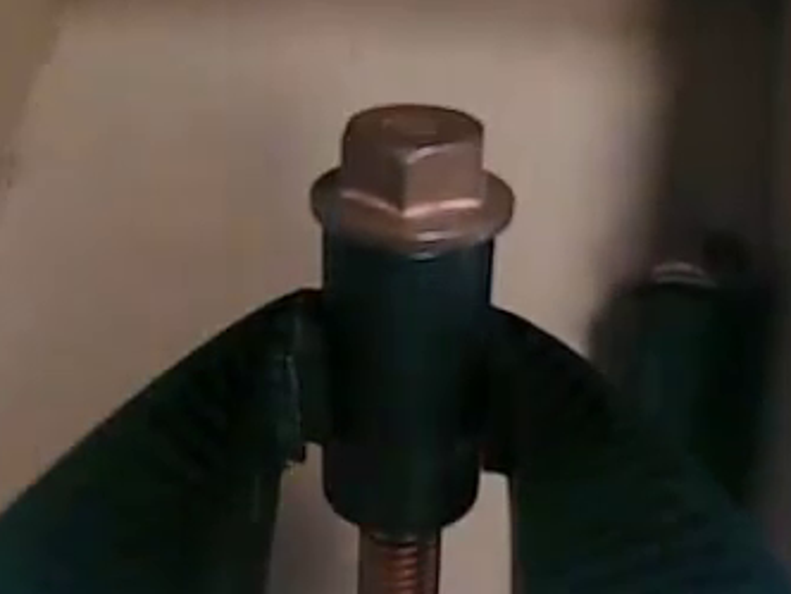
Prompt: What's the minimum gripper opening that fits around the black sleeve at (399, 382)? Give it in inches.
Response: 0.7 in

Prompt: How far would I have to move to get from the copper bolt at (413, 189) to the open cardboard box at (13, 203) in a straight line? Give it in inches.
Response: 4.9 in

Prompt: Where along the depth axis is the black sleeve at (399, 382), counting from the camera? Give it in inches.
Response: 4.7 in

Prompt: Which object lies further away from the lens, the copper bolt at (413, 189) or the open cardboard box at (13, 203)?
Response: the open cardboard box

